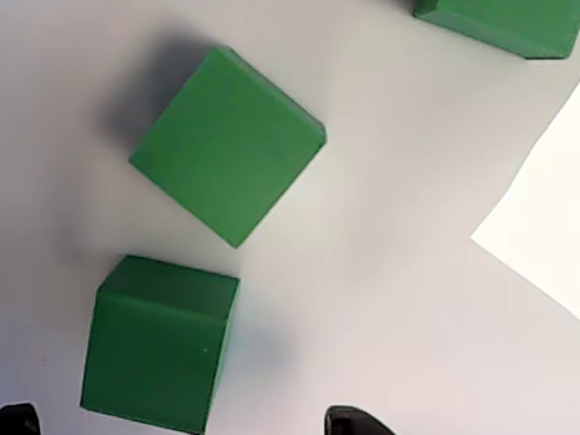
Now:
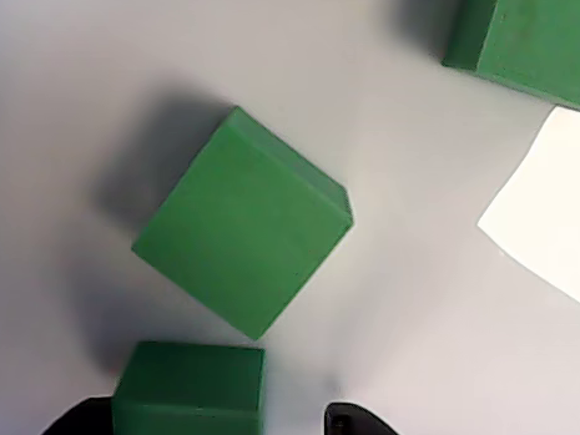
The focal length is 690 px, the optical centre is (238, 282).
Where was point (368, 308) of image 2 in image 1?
[341, 236]
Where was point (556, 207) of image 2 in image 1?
[520, 154]
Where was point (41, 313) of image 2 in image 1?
[41, 229]
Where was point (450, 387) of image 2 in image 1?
[418, 319]
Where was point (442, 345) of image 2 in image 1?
[410, 277]
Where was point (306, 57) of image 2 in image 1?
[292, 8]
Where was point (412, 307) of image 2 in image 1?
[382, 237]
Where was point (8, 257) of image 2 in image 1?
[14, 176]
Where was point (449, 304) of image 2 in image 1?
[417, 237]
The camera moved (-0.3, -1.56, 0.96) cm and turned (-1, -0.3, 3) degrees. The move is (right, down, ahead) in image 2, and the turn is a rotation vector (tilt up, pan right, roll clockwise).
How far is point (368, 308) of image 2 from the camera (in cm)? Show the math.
In image 1: (341, 236)
Lens distortion: small
Without the rotation = (341, 236) rotated by (1, 0.3, -3) degrees = (342, 218)
Parallax in y = 218 − 308 = -90 px
Pixels from centre = 218 − 282 = -64 px
Depth = (focal length × move down − pixels from centre × move ahead) / parallax = (690 × (-1.56) − (-64) × 0.96) / (-90) = (-1076.4 − (-61.44)) / (-90) = -1014.96 / (-90) = 11.3 cm
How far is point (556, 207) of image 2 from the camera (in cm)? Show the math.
In image 1: (520, 154)
Lens distortion: too large to triangulate
Depth ≈ 10.5 cm
